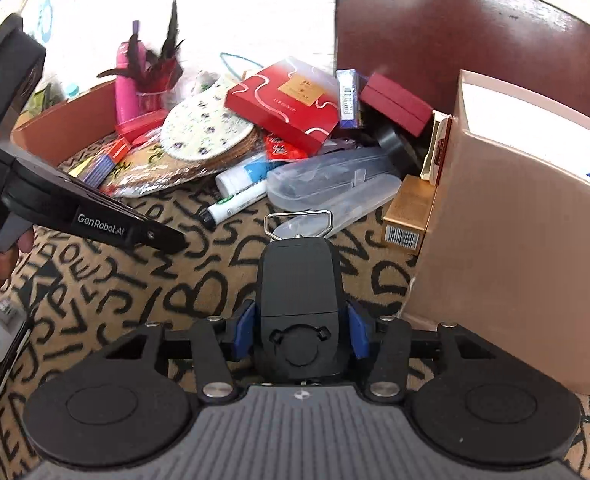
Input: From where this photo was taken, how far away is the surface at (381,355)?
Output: It's about 2.8 inches away.
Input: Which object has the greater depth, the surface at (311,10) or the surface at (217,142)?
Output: The surface at (311,10) sits farther back.
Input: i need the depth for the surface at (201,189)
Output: I'd say 10.7 inches.
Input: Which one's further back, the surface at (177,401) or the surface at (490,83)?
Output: That's the surface at (490,83).
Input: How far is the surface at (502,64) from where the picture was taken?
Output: Around 8.0 inches.
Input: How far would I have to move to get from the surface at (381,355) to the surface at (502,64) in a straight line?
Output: ~12.9 inches
